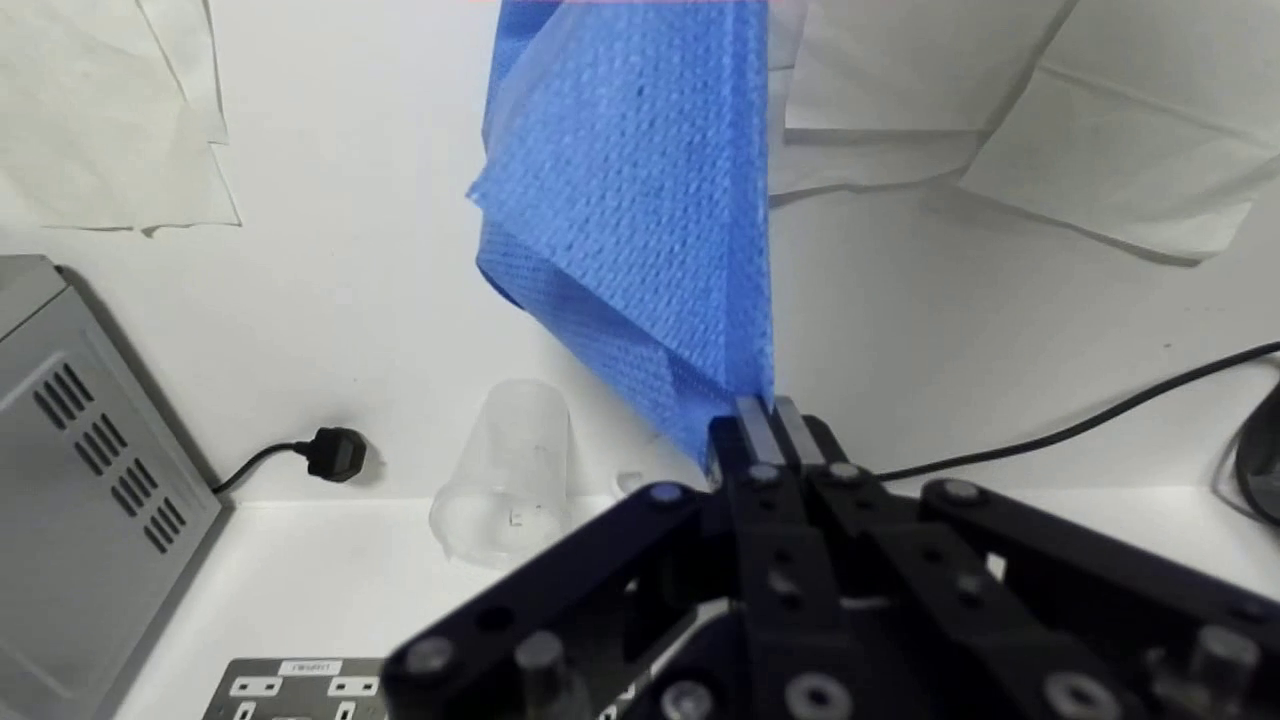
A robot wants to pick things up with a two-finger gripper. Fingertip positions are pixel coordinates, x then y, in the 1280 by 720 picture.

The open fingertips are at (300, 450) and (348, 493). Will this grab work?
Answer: No

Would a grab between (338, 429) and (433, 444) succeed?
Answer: No

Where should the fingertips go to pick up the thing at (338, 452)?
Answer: [[289, 432], [384, 445]]

